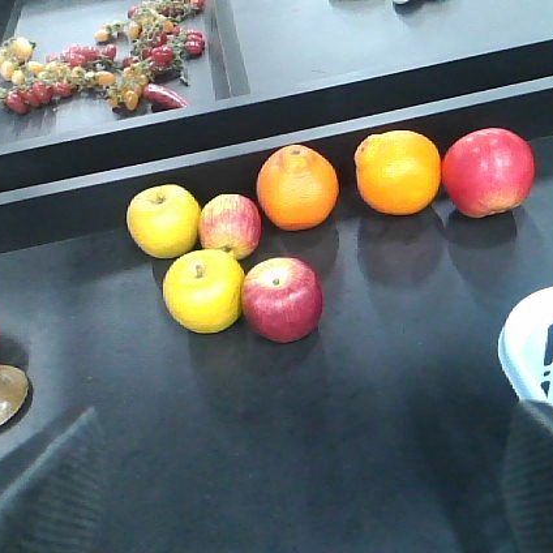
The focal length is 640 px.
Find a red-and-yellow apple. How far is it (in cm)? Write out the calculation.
Location: (231, 218)
Edges: (200, 213), (260, 234)
Size in the image = sqrt((260 - 200)**2 + (234 - 213)**2) = 64 px
Physical size ~ 6.6 cm
Distance = focal length * physical size / size in the image = 640 * 6.6 / 64 = 66.0 cm
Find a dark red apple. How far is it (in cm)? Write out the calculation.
Location: (488, 168)
Edges: (444, 182), (534, 160)
Size in the image = sqrt((534 - 444)**2 + (182 - 160)**2) = 93 px
Physical size ~ 9.2 cm
Distance = focal length * physical size / size in the image = 640 * 9.2 / 93 = 63.3 cm
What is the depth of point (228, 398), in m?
0.588
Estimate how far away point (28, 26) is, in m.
1.223
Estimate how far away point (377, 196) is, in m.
0.692
